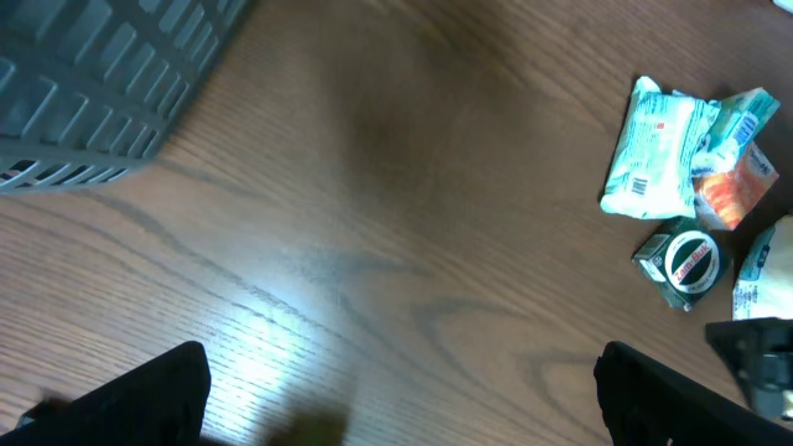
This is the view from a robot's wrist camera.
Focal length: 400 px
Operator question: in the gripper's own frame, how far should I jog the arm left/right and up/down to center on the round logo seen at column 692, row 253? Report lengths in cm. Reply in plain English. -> The sideways and vertical offset from the gripper's axis to the round logo seen at column 692, row 253 is 25.9 cm right and 10.7 cm down.
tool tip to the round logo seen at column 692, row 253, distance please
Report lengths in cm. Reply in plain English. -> From the end effector fingertips to the round logo seen at column 692, row 253 it is 36.7 cm.
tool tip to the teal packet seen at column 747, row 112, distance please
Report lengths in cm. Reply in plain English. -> From the end effector fingertips to the teal packet seen at column 747, row 112 it is 39.4 cm.
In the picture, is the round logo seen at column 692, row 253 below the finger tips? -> No.
